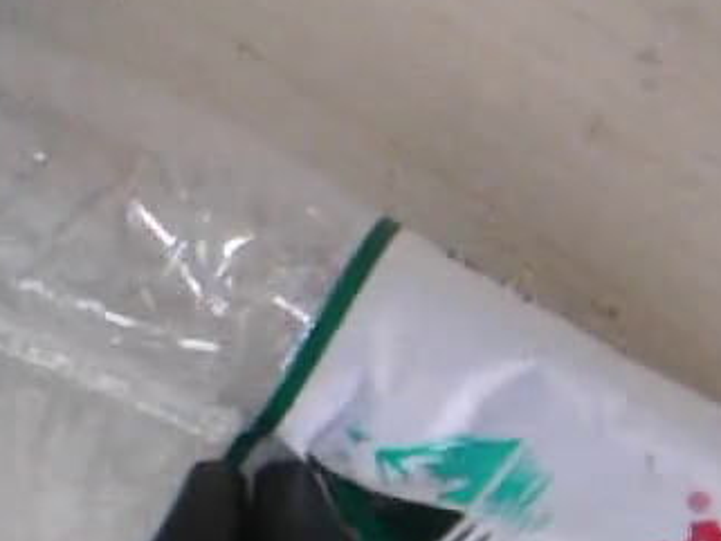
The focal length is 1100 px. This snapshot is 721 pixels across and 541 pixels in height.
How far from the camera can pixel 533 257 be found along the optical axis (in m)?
0.139

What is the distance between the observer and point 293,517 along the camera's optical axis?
10.1cm

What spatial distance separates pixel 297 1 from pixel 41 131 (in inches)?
1.53

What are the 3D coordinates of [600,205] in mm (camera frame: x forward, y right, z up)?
(136, 29, 8)

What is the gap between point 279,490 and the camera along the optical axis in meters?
0.108

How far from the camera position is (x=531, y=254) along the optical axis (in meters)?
0.139

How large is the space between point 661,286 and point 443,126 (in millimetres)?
32

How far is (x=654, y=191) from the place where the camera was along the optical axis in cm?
13.4

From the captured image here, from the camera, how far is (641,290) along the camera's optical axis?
13.7cm

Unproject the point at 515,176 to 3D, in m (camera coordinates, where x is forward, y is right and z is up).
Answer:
(0.138, 0.019, 0.012)

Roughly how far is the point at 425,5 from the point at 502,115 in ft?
0.054

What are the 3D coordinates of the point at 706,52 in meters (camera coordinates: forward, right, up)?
(0.129, 0.039, 0.025)

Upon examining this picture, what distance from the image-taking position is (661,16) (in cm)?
12.9

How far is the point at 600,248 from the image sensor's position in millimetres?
137

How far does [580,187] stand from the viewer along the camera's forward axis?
0.446 ft

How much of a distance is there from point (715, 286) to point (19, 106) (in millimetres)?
92
